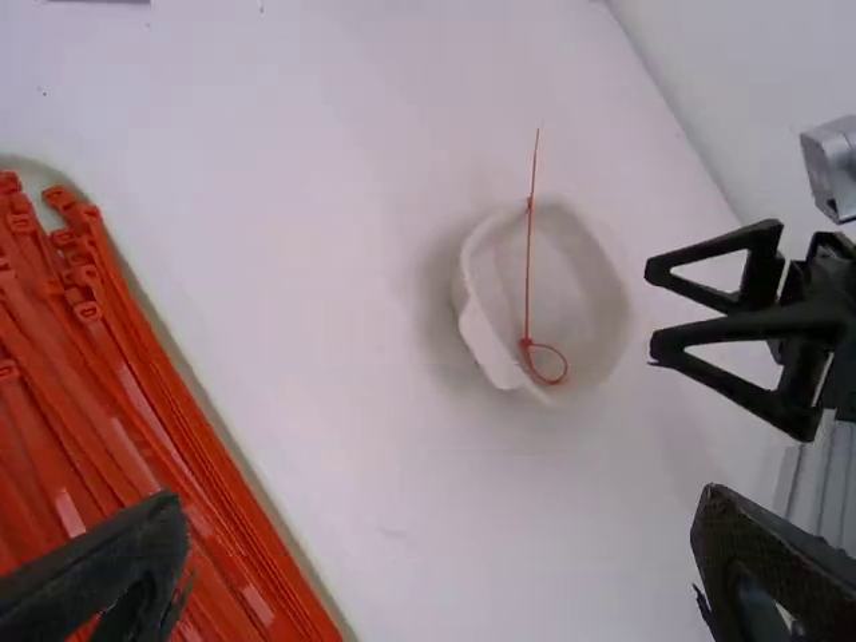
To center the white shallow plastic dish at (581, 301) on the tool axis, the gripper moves 5.0 in right and 4.6 in down.
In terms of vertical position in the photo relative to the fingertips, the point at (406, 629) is further down.
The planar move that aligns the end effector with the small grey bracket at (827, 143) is 7.0 in right and 1.7 in up.
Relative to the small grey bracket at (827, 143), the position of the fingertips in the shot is lower.
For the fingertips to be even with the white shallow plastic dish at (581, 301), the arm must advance 14.4 in.
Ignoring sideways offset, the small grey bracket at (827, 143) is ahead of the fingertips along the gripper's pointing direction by 7.1 in.
